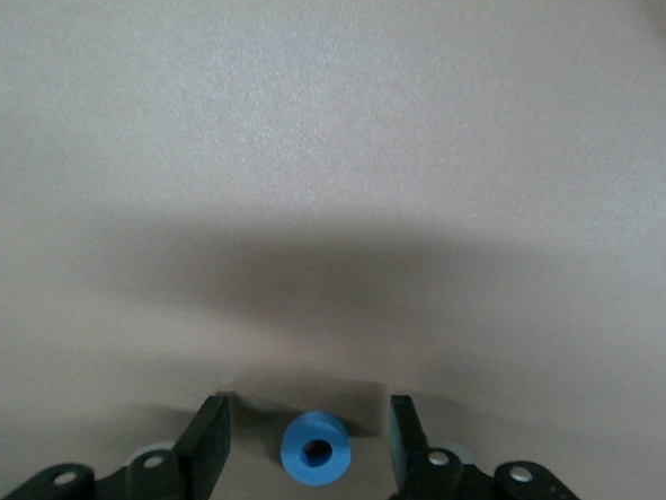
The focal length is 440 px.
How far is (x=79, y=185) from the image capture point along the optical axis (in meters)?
0.145

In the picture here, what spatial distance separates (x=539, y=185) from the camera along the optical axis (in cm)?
15.0

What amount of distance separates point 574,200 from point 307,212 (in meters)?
0.093

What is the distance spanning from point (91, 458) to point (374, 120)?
0.158 metres

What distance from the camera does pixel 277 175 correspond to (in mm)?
146

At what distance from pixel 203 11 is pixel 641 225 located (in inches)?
6.51

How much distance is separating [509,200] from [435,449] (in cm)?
8.5

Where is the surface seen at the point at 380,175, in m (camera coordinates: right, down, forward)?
(0.016, -0.025, 0.148)

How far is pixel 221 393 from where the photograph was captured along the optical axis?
15.7 centimetres

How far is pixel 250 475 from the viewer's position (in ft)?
0.534

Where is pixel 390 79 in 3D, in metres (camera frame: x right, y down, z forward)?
(0.019, -0.056, 0.143)

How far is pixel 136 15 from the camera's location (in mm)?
137

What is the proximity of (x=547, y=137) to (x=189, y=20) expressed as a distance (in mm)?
124

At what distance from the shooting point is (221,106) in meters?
0.142

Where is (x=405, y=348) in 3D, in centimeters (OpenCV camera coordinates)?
(2.6, 3.5, 15.7)

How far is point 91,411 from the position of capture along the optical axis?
15.6 cm

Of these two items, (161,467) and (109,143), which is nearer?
(161,467)

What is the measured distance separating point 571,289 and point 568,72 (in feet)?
0.245

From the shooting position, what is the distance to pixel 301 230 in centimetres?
15.0

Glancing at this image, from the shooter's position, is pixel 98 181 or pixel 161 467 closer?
pixel 161 467
